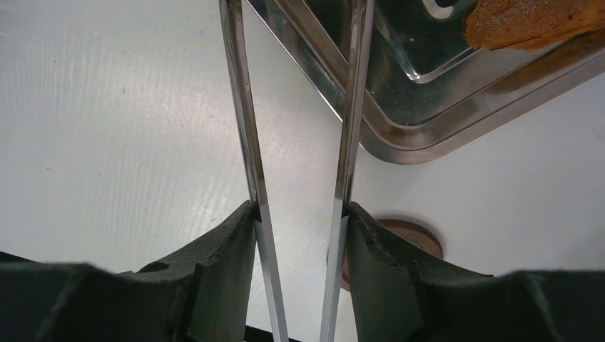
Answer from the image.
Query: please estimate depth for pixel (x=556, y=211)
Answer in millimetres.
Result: That's 210mm.
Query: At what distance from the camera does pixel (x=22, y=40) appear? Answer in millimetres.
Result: It's roughly 165mm from the lens.
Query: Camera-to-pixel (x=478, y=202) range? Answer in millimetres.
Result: Approximately 209mm.
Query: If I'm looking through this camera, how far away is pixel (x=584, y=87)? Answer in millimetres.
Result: It's about 162mm away.
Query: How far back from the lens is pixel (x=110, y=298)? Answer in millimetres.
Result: Around 39mm.
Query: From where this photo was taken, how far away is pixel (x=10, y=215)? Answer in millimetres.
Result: 244mm.
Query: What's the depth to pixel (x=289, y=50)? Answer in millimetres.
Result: The camera is 153mm from pixel (x=289, y=50).
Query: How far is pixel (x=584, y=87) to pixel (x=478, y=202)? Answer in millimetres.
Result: Approximately 87mm.
